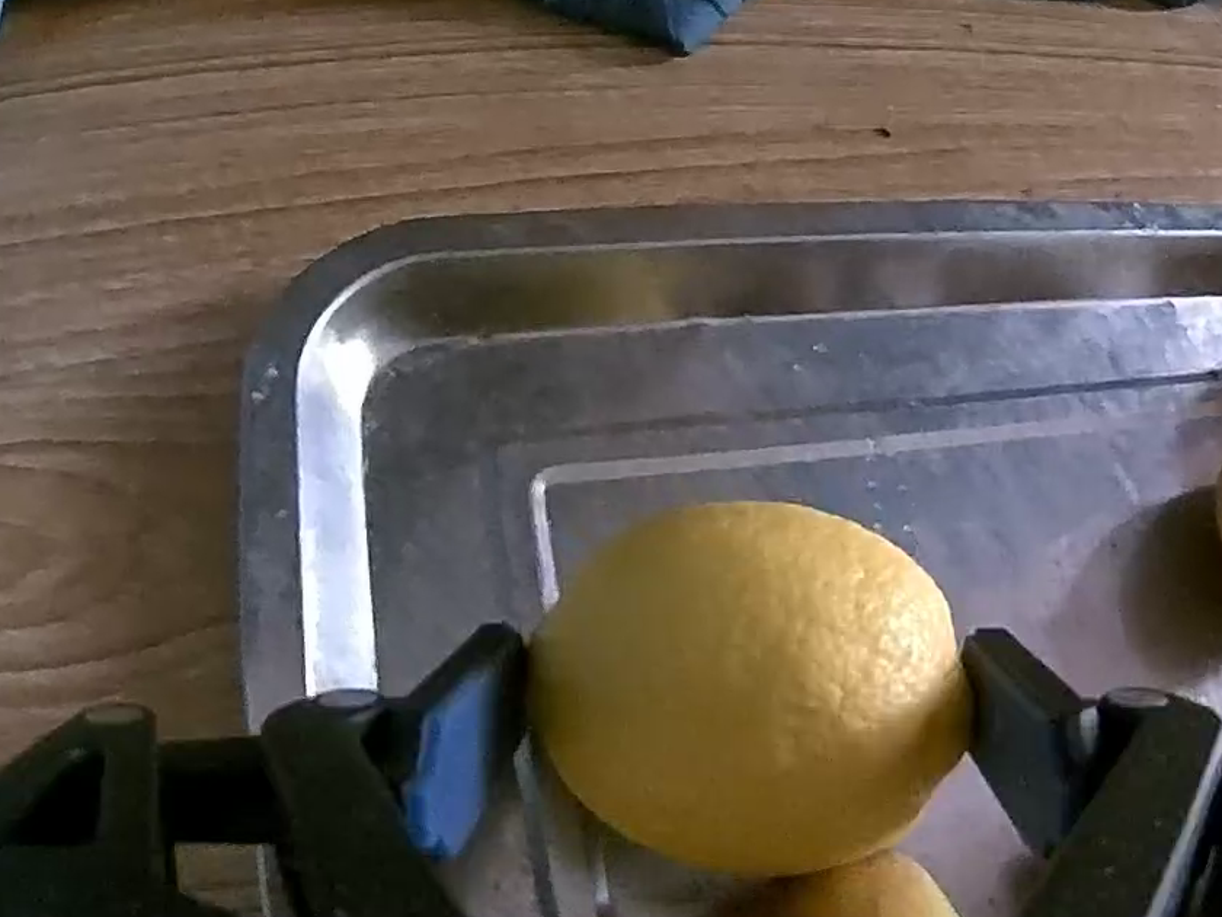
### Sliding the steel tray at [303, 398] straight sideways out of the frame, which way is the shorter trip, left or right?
left

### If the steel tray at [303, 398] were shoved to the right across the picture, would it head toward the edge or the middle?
the middle

